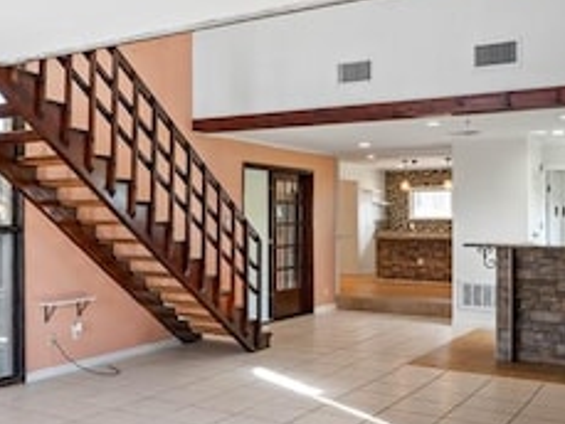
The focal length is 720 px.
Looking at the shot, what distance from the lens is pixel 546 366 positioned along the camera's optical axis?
6938mm

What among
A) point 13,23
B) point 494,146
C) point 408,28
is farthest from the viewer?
point 494,146

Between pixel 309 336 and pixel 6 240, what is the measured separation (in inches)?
154

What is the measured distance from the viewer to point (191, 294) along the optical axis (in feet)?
21.2

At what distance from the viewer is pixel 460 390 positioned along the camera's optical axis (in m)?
5.94

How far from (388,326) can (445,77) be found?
355cm

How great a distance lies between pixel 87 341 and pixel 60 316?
0.44m

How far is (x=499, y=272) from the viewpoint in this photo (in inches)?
282

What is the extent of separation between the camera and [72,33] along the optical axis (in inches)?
152

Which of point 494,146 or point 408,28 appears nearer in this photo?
point 408,28

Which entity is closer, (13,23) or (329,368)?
(13,23)

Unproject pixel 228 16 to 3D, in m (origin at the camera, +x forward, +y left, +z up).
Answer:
(3.69, 0.30, 1.01)

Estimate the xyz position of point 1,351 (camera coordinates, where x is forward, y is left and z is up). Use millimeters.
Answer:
(5704, 2366, -1171)

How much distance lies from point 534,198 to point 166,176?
449 cm

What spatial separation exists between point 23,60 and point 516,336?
5.15 meters

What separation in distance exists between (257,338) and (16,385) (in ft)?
8.52

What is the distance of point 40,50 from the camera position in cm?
419

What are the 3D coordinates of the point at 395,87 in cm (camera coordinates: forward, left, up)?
(702, -102, 117)

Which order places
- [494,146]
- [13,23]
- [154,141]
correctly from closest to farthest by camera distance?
[13,23]
[154,141]
[494,146]

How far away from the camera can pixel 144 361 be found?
22.5 feet

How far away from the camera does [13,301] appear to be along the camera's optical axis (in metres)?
5.78

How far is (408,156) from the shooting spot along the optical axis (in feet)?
36.7
